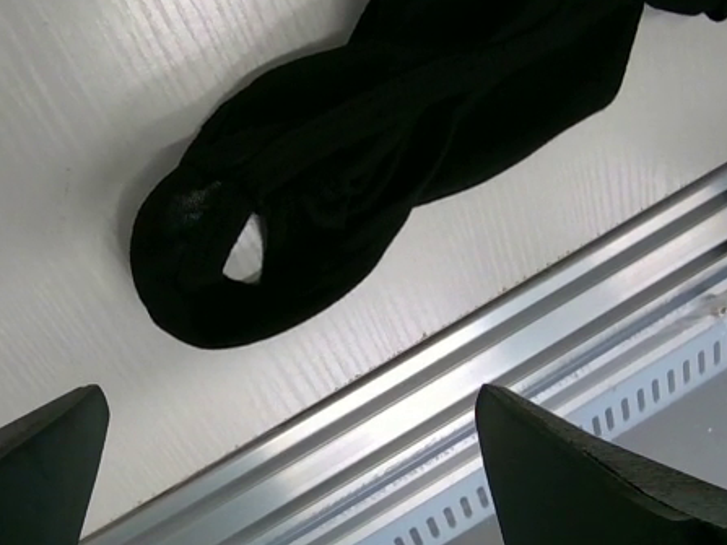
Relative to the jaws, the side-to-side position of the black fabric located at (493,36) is 6 centimetres to the right.
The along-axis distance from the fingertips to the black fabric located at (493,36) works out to 11 centimetres.
